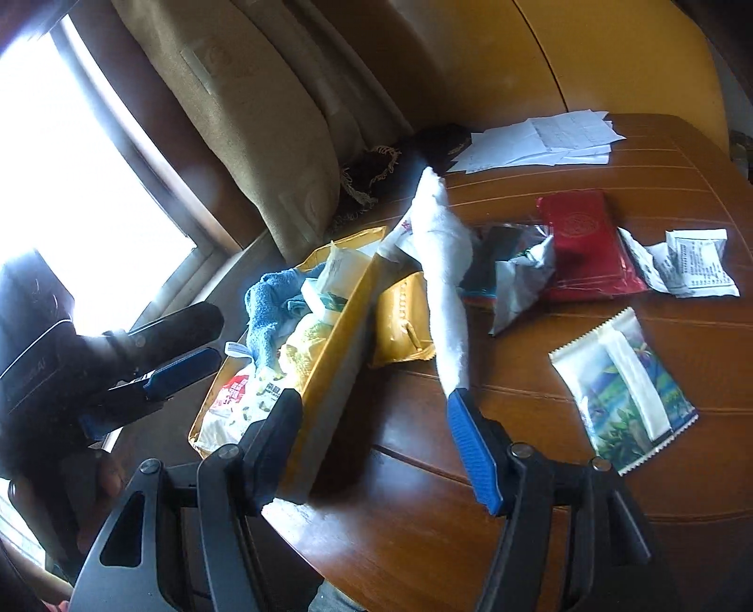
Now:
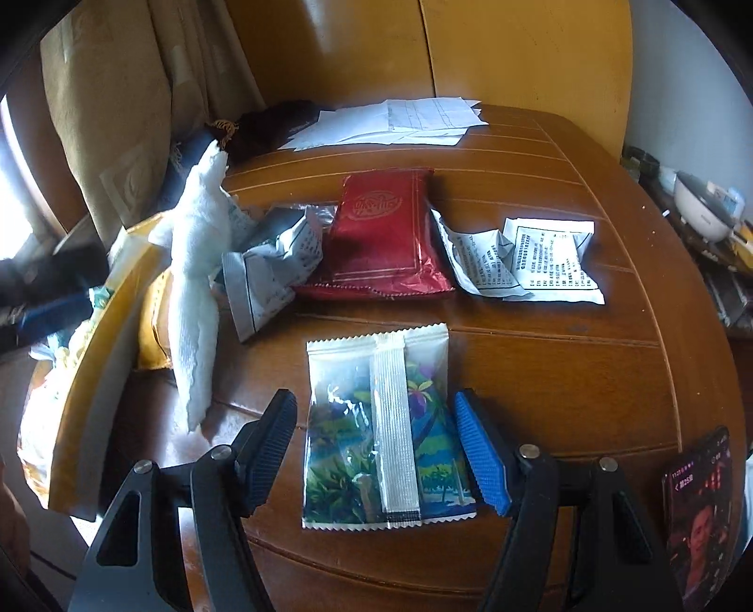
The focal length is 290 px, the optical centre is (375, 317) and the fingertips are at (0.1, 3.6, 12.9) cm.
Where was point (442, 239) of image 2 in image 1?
[633, 251]
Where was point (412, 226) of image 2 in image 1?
[612, 241]
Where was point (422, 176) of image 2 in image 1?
[602, 197]
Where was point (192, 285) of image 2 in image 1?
[451, 290]
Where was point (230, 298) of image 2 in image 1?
[498, 299]
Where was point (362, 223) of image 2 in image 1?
[576, 240]
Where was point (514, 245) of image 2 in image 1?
[676, 253]
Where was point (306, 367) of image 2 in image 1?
[550, 353]
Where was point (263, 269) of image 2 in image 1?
[521, 276]
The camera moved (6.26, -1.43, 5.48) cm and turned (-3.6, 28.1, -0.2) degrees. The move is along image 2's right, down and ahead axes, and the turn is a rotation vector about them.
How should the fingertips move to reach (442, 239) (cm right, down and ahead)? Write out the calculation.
In image 1: (633, 251)
Lens distortion: too large to triangulate
Estimated depth ≈ 16.5 cm
Right of the camera ≈ 4.0 cm
Down from the camera ≈ -4.6 cm
Offset = (right, down, depth) − fingertips = (4.0, -4.6, 16.5) − (0.1, 3.6, 12.9) = (3.9, -8.2, 3.6) cm
Between the fingers? no
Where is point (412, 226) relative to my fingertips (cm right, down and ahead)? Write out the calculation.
In image 1: (612, 241)
Lens distortion: too large to triangulate
Estimated depth ≈ 16.7 cm
Right of the camera ≈ 2.3 cm
Down from the camera ≈ -5.4 cm
Offset = (right, down, depth) − fingertips = (2.3, -5.4, 16.7) − (0.1, 3.6, 12.9) = (2.2, -9.0, 3.8) cm
Between the fingers? no
